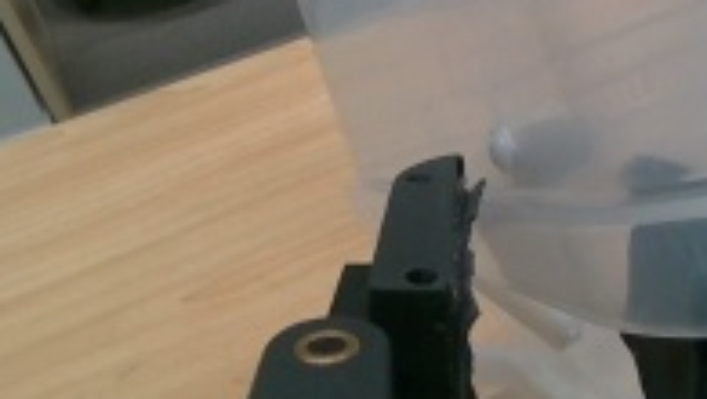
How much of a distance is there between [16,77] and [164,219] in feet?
3.723

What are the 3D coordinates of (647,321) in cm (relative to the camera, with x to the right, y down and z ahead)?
(3.1, 1.3, 8.1)

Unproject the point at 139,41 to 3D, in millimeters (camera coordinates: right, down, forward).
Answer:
(-466, -352, 1819)

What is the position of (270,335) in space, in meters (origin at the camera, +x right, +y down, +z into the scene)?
(-0.034, 0.057, 0.341)

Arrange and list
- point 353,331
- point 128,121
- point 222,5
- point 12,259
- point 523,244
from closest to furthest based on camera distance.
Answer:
point 353,331 → point 523,244 → point 12,259 → point 128,121 → point 222,5

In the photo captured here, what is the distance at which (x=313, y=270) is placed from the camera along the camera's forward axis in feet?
1.196

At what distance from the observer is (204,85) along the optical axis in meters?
0.497

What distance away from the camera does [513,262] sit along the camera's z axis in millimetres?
107

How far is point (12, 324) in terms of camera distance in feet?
1.228

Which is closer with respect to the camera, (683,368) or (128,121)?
(683,368)

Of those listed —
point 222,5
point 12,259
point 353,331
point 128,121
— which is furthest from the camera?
point 222,5

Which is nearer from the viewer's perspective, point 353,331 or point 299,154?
point 353,331

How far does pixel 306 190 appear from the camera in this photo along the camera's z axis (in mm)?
407

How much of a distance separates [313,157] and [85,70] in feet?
4.789

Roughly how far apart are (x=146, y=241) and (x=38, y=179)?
0.092m

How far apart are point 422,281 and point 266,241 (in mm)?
306

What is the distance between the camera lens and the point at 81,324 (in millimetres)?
366

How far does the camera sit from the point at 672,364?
84 millimetres

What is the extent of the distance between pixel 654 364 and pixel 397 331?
1.31 inches

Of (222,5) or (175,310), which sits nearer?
(175,310)

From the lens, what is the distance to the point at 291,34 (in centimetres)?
173.7

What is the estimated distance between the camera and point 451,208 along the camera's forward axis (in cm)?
9.5

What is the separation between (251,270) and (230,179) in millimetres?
69
